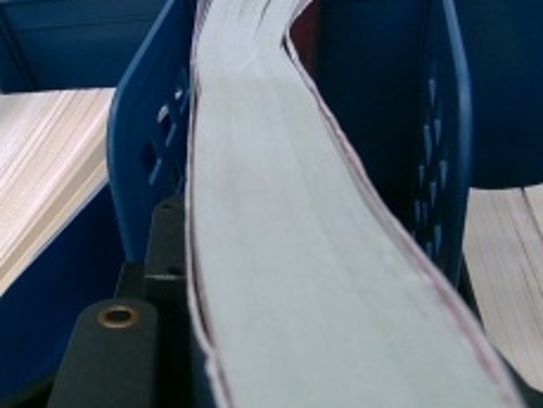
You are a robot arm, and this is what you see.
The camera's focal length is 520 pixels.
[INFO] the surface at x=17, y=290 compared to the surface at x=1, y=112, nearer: surface at x=17, y=290
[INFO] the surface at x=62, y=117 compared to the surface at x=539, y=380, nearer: surface at x=539, y=380
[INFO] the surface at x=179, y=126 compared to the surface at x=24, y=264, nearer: surface at x=24, y=264
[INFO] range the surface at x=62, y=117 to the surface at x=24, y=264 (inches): 2.7
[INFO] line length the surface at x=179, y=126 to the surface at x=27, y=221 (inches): 2.4
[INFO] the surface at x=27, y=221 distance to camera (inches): 5.6
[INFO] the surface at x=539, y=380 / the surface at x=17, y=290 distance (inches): 5.2
